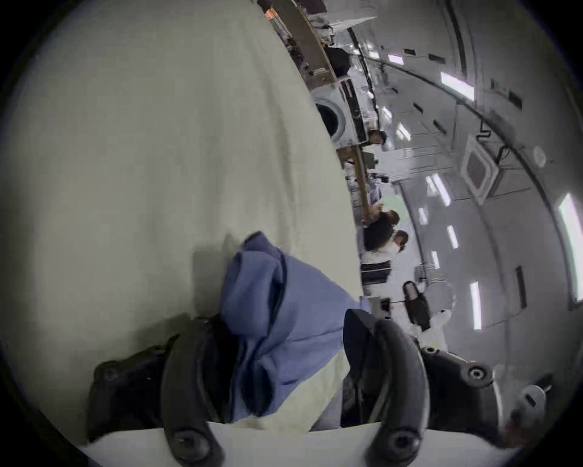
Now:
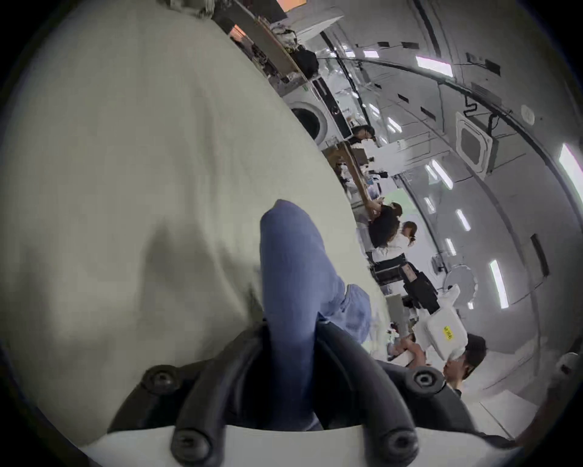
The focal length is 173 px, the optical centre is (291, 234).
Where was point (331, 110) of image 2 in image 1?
[352, 113]
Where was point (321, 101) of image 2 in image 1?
[345, 102]
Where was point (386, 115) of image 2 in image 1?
[398, 121]
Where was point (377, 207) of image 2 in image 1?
[376, 213]
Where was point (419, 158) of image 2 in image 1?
[422, 169]
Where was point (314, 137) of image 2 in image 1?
[331, 134]
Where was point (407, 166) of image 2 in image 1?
[408, 174]
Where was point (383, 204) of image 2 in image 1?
[382, 210]
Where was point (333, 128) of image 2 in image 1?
[351, 130]
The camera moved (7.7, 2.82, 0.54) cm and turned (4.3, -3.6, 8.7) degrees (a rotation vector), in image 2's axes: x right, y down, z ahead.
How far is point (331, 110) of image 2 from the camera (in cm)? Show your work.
Same point in image 1: (352, 113)
Lens distortion: too large to triangulate
Depth by eye ~ 107.2 cm
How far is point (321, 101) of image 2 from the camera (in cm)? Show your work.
Same point in image 1: (345, 102)
Lens distortion: too large to triangulate
Depth by eye ~ 101.1 cm
